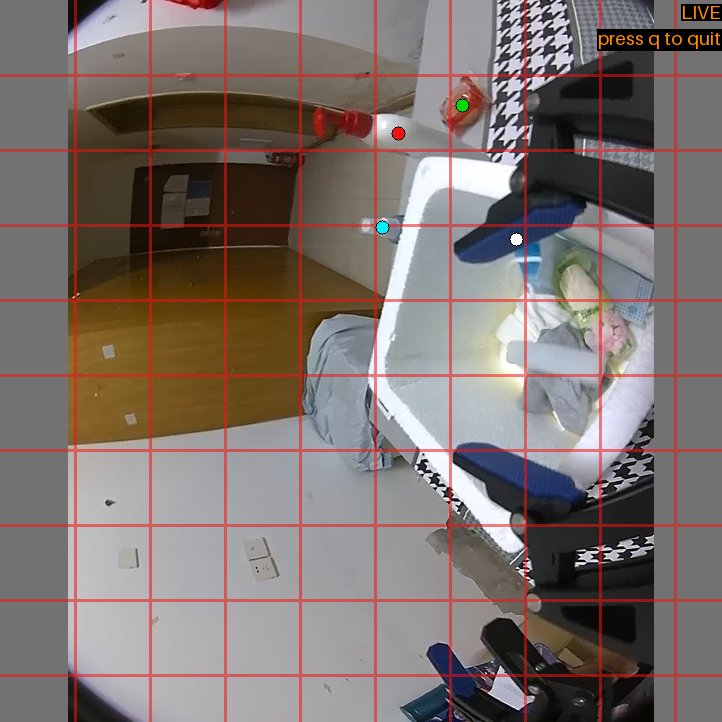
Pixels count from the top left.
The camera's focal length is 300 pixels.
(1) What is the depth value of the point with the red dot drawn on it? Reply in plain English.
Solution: The camera is 22 cm from the point with the red dot drawn on it.
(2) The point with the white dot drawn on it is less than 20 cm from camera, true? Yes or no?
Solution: Yes
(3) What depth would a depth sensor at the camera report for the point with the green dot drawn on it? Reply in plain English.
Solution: Looks like 25 cm.
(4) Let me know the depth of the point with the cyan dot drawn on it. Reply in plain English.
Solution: I'd estimate 30 cm.
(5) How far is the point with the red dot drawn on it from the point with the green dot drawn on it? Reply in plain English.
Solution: I'd say 14 cm.
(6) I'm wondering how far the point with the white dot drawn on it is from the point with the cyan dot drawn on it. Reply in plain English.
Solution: My estimate is 24 cm.
